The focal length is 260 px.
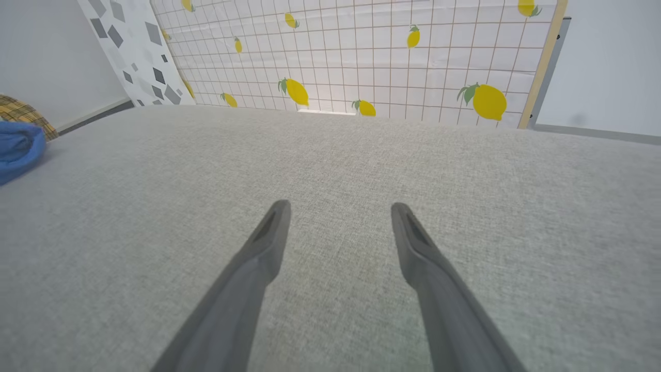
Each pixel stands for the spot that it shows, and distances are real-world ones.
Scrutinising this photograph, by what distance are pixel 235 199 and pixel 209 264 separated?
5.4 centimetres

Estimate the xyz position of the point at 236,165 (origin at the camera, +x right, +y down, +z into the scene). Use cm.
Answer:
(-8.1, -1.7, 21.9)

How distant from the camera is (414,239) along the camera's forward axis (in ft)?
0.286

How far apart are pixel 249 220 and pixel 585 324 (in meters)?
0.165

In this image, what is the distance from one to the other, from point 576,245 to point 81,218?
314 mm

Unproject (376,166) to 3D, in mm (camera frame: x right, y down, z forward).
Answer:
(35, -14, 194)

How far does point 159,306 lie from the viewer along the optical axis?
0.396 ft

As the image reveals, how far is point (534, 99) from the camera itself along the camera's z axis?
59.5 cm

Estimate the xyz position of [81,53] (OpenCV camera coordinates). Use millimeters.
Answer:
(-1463, -767, 1419)

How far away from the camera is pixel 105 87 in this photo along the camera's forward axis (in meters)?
1.571

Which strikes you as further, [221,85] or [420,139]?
[221,85]

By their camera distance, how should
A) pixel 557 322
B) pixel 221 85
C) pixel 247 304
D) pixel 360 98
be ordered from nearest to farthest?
pixel 247 304, pixel 557 322, pixel 360 98, pixel 221 85

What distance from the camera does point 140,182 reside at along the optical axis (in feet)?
0.707

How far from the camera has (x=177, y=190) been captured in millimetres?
198

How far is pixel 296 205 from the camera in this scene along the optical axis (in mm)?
167

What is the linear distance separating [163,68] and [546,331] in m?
1.405

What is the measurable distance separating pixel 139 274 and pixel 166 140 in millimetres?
197

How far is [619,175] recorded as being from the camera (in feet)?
0.522

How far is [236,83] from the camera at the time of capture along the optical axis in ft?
3.222

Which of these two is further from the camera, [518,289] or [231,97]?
[231,97]

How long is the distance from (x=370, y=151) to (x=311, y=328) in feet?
0.480

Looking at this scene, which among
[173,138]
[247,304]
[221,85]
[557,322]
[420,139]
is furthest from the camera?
[221,85]

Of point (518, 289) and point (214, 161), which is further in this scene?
point (214, 161)
